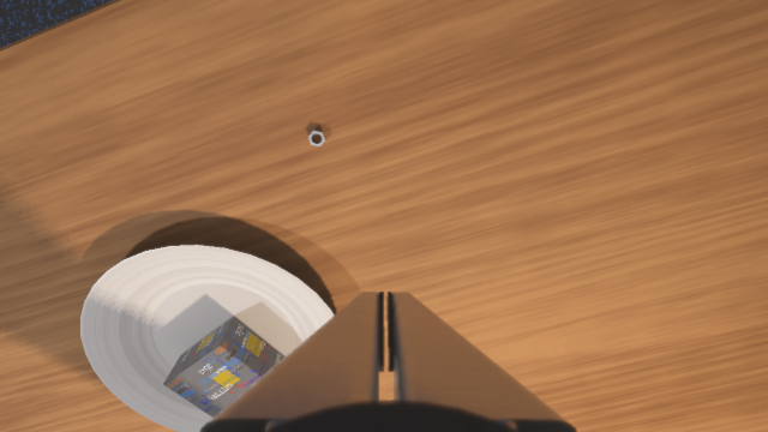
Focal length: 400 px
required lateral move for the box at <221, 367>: left
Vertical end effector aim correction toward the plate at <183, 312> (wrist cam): down
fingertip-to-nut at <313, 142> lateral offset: 4.5 cm to the left
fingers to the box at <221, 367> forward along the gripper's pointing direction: 12.2 cm
